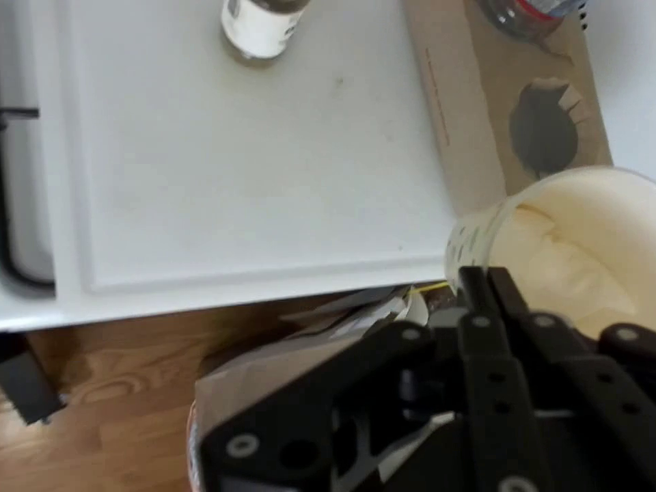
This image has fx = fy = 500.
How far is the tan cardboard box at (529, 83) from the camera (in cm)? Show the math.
Real size ≈ 12.2 cm
Endpoints: (430, 108), (590, 69)
Size in pixels = √((590 - 430)² + (108 - 69)²) = 165 px
Depth = focal length · real size / size in pixels = 500 · 12.2 / 165 = 37.0 cm
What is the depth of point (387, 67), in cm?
39.9
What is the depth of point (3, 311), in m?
0.325
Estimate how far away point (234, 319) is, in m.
1.201
